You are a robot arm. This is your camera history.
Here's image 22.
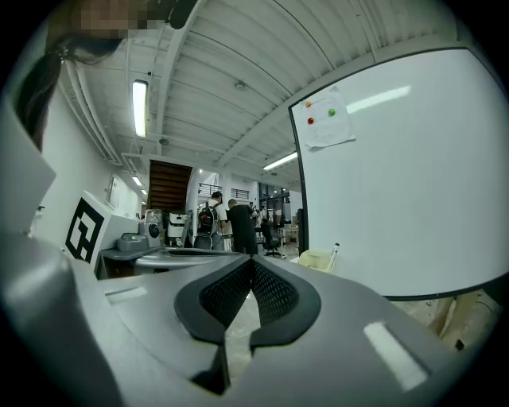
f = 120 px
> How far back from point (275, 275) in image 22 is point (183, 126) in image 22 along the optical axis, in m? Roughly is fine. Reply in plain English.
Approximately 1.7 meters.
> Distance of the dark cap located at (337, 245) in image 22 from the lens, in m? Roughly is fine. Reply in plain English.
The dark cap located at (337, 245) in image 22 sits about 0.3 meters away.
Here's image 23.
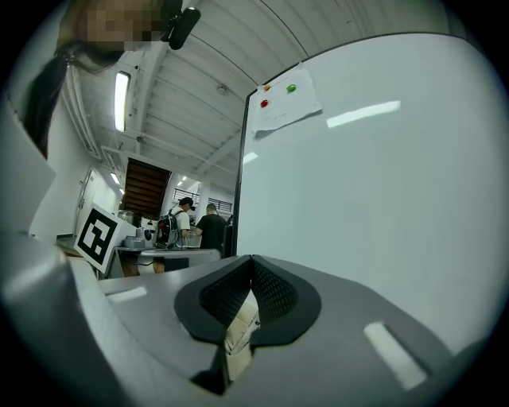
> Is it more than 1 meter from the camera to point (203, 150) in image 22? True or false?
True
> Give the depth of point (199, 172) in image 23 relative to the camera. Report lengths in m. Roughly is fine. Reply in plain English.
I'd say 3.0 meters.
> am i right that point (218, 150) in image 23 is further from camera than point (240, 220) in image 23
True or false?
True
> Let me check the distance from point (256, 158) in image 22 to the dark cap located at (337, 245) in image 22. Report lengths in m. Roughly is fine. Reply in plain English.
About 3.2 meters.
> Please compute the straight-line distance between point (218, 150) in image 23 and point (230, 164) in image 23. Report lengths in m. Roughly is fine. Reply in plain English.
Best guess: 0.5 meters.
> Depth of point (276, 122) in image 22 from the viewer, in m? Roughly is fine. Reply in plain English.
Its depth is about 1.7 meters.
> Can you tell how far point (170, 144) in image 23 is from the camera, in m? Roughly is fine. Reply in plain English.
2.0 meters or so.
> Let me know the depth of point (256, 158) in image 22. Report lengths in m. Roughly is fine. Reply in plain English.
3.2 meters.
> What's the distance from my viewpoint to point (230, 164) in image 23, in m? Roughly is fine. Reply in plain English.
2.9 meters from the camera.
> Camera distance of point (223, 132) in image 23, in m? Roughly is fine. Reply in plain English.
Roughly 1.9 meters.
